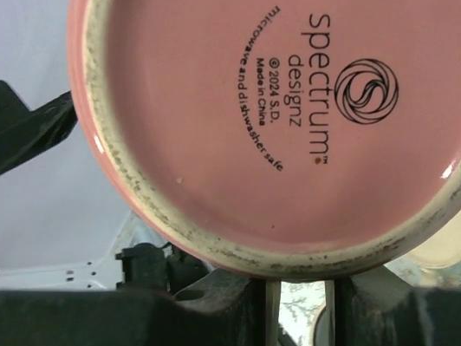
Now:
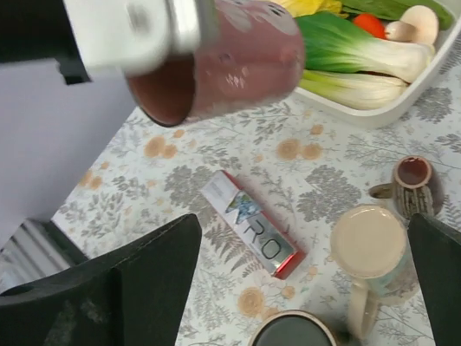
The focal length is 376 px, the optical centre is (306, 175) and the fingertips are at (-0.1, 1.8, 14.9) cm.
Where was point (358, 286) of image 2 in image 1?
[428, 273]
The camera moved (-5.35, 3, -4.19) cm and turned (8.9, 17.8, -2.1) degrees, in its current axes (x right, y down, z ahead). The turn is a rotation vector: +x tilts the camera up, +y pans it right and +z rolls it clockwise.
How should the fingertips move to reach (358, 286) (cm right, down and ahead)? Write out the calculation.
Match in image 1: (428, 273)
Lens distortion: small
Corrected for the turn = (428, 273) rotated by (-8.9, -17.8, 2.1) degrees = (305, 335)
Disparity in x = 305 − 358 = -53 px
Pixels from centre = 305 − 306 = -1 px
Depth = (focal length × move right − pixels from centre × move ahead) / disparity = (376 × (-5.35) − (-1) × (-4.19)) / (-53) = (-2011.6 − 4.19) / (-53) = -2015.79 / (-53) = 38.0 cm
Right of the camera = (x − centre x) × depth / focal length = (358 − 306) × 38.0 / 376 = 5.3 cm
Down from the camera = (y − centre y) × depth / focal length = (286 − 175) × 38.0 / 376 = 11.2 cm
From the fingertips = (right, down, depth) − fingertips = (5.3, 11.2, 38.0) − (-0.1, 1.8, 14.9) = (5.4, 9.4, 23.1) cm
Between the fingers? no
